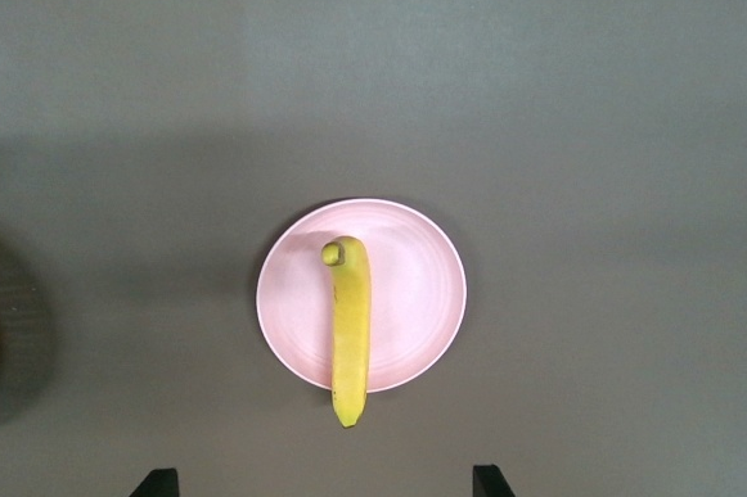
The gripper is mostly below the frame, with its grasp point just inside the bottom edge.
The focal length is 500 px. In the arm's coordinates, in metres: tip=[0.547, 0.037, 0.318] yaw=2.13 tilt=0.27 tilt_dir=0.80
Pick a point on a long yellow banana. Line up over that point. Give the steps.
Long yellow banana: at (343, 253)
Spot straight below the gripper: (321, 234)
Gap right in the image ≈ 0.018 m
Gap up in the image ≈ 0.002 m
Image right, in the arm's axes = (cos(yaw), sin(yaw)) = (cos(2.13), sin(2.13)) = (-0.531, 0.848)
Image up, in the arm's axes = (-sin(yaw), cos(yaw)) = (-0.848, -0.531)
Move = gap right * image right + gap up * image up = 0.018 * (-0.531, 0.848) + 0.002 * (-0.848, -0.531) = (-0.011, 0.014) m
Target = tip + move = (0.547, 0.037) + (-0.011, 0.014) = (0.536, 0.051) m
Length of the move = sqrt((-0.011)^2 + 0.014^2) = 0.018 m
Lined up already (within 0.02 m)? 0.018 < 0.02, so yes
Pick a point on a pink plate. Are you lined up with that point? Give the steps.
Pink plate: at (417, 275)
Spot straight below the gripper: (321, 234)
Gap right in the image ≈ 0.091 m
Gap up in the image ≈ -0.044 m
Image right, in the arm's axes = (cos(yaw), sin(yaw)) = (cos(2.13), sin(2.13)) = (-0.531, 0.848)
Image up, in the arm's axes = (-sin(yaw), cos(yaw)) = (-0.848, -0.531)
Move = gap right * image right + gap up * image up = 0.091 * (-0.531, 0.848) + (-0.044) * (-0.848, -0.531) = (-0.011, 0.101) m
Target = tip + move = (0.547, 0.037) + (-0.011, 0.101) = (0.536, 0.138) m
Length of the move = sqrt((-0.011)^2 + 0.101^2) = 0.102 m
Lined up (within 0.02 m)? 0.102 >= 0.02, so no
